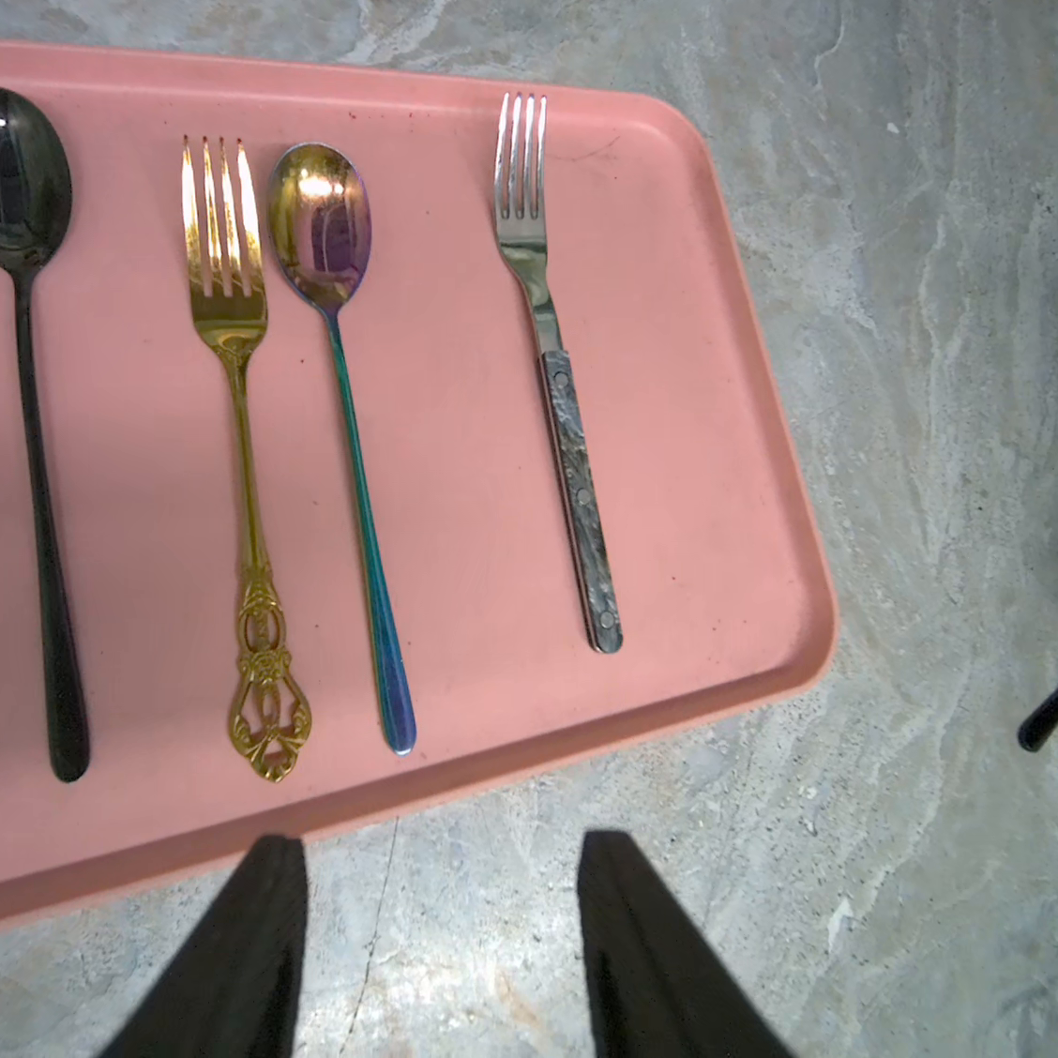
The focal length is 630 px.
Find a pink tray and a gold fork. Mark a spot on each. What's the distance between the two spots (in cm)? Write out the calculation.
Pink tray: pixel (703, 517), depth ≈ 27.8 cm
Gold fork: pixel (236, 341), depth ≈ 23.0 cm
Offset in the image plane ≈ 20.0 cm
Depth offset = 27.8 − 23.0 = 4.8 cm
Distance = √(offset in the image plane² + depth offset²) = √(20.0² + 4.8²) = 20.6 cm
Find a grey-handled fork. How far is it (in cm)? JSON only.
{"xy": [567, 440], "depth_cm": 25.8}
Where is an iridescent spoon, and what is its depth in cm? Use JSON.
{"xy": [324, 224], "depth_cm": 23.2}
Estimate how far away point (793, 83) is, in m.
0.363
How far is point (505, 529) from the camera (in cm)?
24.9
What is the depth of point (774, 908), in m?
0.251
